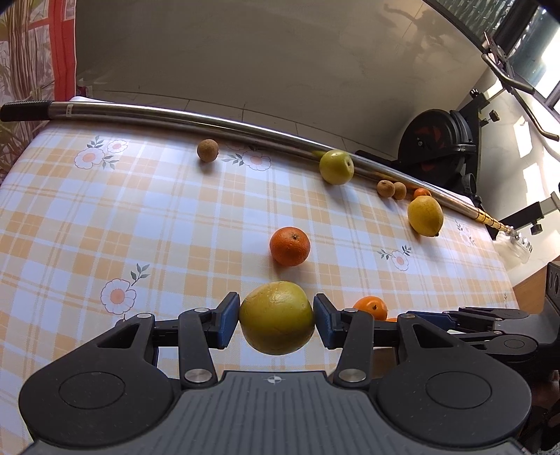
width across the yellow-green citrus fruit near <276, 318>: 4.0 centimetres
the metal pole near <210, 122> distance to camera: 30.9 centimetres
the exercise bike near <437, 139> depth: 105.3 centimetres
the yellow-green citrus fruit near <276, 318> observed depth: 12.8 centimetres
